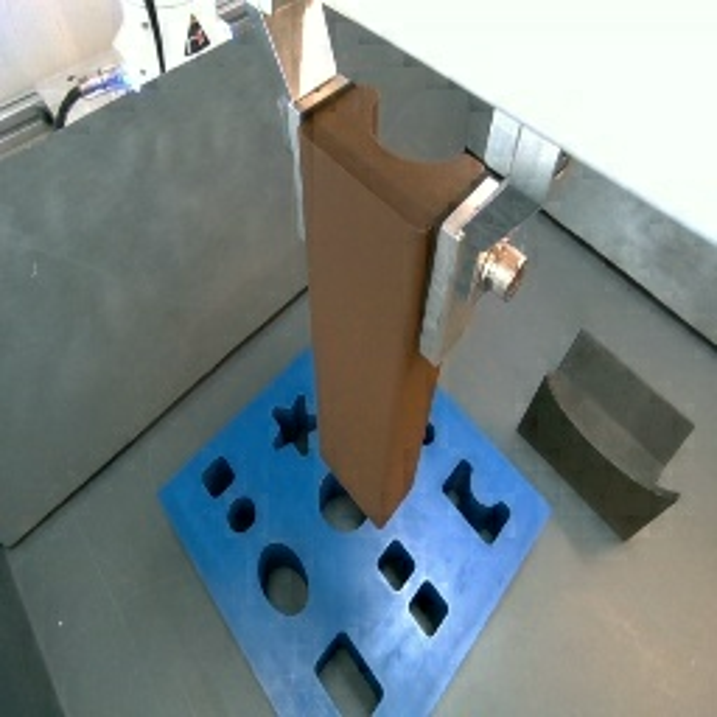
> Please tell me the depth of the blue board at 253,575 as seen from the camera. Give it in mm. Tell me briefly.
325 mm, roughly.
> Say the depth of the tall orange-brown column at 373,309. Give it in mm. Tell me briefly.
140 mm or so.
